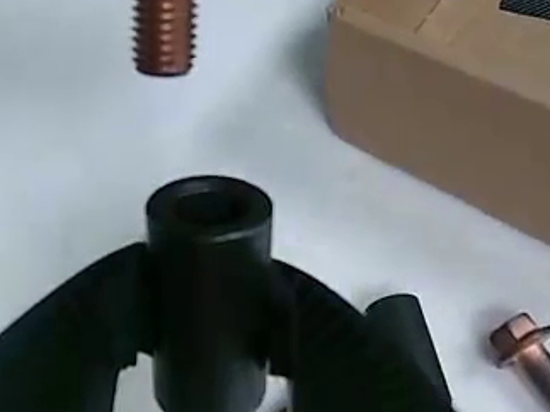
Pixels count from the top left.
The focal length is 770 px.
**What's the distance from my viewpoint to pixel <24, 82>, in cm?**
Estimated at 32.5 centimetres.

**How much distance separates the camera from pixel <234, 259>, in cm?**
About 12.3 centimetres from the camera.

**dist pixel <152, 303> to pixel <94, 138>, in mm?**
approx 187 millimetres

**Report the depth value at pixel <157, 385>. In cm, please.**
Pixel <157, 385> sits about 14.1 centimetres away.

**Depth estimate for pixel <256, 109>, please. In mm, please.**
It's roughly 309 millimetres from the lens.

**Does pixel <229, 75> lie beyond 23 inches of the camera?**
Nope.

